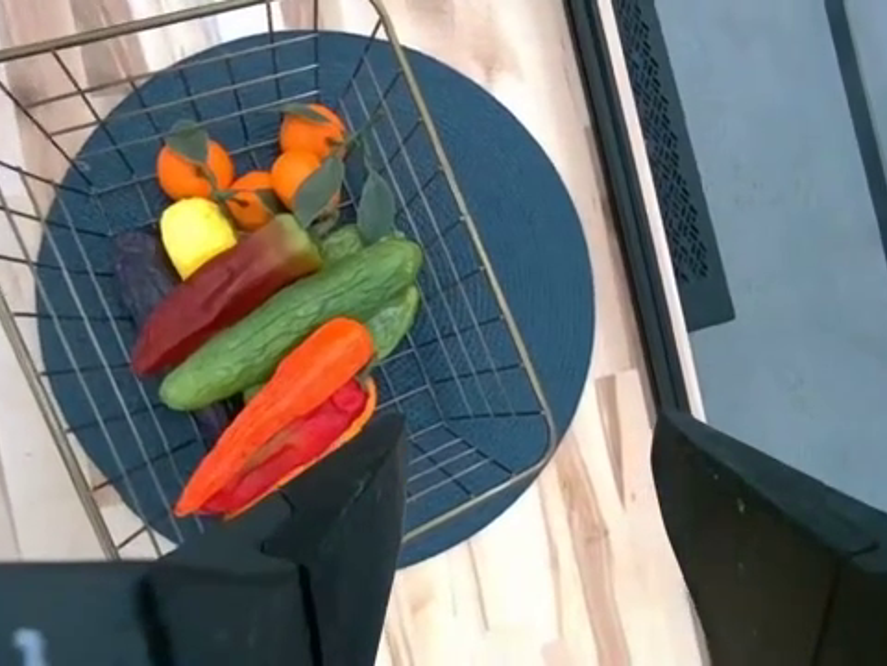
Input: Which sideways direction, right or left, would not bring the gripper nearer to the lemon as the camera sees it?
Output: right
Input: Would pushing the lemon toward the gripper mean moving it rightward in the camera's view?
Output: yes
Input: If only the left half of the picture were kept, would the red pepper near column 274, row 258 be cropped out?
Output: no
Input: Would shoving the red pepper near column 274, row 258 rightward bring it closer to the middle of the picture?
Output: yes
